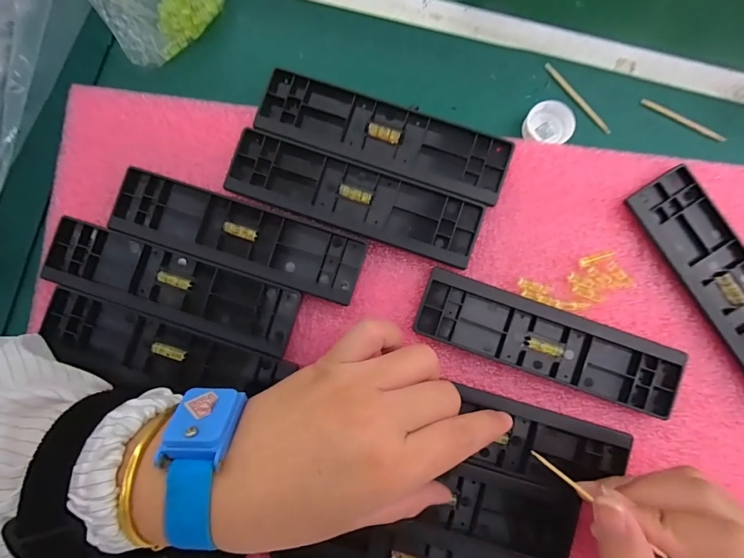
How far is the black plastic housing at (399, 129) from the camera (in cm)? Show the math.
Edge pixels: (265, 93), (505, 174)
Physical span ~ 16.0 cm
Apparent span = sqrt((505 - 265)**2 + (174 - 93)**2) = 253 px
Focal length ~ 380 px
Distance = focal length * physical span / apparent span = 380 * 16.0 / 253 = 24.0 cm
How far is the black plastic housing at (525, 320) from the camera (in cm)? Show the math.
Edge pixels: (422, 300), (678, 387)
Physical span ~ 16.5 cm
Apparent span = sqrt((678 - 422)**2 + (387 - 300)**2) = 270 px
Distance = focal length * physical span / apparent span = 380 * 16.5 / 270 = 23.2 cm
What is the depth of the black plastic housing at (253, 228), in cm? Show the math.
Edge pixels: (117, 195), (359, 275)
Physical span ~ 16.0 cm
Apparent span = sqrt((359 - 117)**2 + (275 - 195)**2) = 255 px
Distance = focal length * physical span / apparent span = 380 * 16.0 / 255 = 23.8 cm
